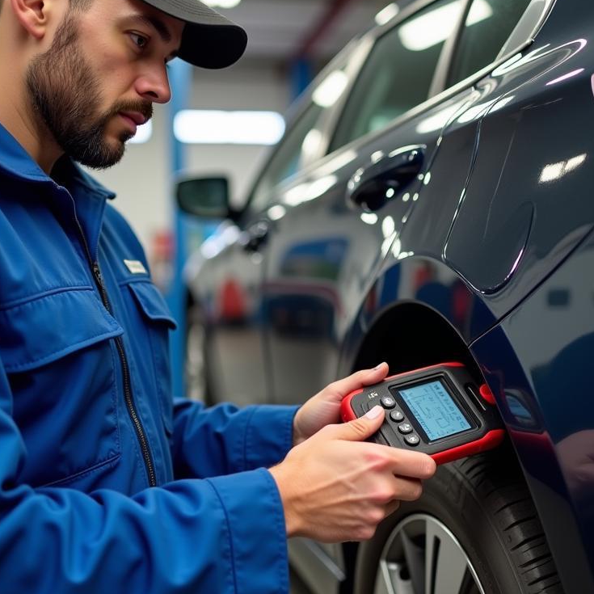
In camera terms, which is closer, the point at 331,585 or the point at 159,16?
the point at 159,16

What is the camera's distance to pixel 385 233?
133 centimetres

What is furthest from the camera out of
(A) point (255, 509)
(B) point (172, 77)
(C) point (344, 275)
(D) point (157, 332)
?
(B) point (172, 77)

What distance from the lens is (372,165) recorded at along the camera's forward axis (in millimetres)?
1433

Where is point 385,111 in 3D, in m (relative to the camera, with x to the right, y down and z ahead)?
(0.20, -0.42, 1.88)

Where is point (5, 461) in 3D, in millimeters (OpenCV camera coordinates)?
(-272, 154, 775)

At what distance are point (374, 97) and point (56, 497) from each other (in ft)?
4.60

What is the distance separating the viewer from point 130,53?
3.51ft

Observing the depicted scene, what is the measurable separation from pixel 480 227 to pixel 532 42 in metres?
0.28

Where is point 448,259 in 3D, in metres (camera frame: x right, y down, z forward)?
(0.20, -0.05, 1.08)

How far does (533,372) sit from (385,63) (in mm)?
1285

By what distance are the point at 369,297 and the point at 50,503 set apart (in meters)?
0.69

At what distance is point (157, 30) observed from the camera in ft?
3.60

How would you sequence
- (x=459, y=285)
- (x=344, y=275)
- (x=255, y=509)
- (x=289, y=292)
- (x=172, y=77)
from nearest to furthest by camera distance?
(x=255, y=509) < (x=459, y=285) < (x=344, y=275) < (x=289, y=292) < (x=172, y=77)

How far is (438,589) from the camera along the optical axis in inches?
44.9

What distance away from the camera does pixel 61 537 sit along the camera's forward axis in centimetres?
79

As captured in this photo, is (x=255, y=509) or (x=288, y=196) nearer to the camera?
(x=255, y=509)

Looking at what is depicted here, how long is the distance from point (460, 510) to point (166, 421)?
442 mm

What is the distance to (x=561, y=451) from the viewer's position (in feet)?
2.77

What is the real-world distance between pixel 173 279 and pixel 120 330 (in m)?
5.69

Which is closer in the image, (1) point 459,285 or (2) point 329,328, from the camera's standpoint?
(1) point 459,285

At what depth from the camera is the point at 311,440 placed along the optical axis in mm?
933

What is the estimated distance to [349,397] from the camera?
105cm
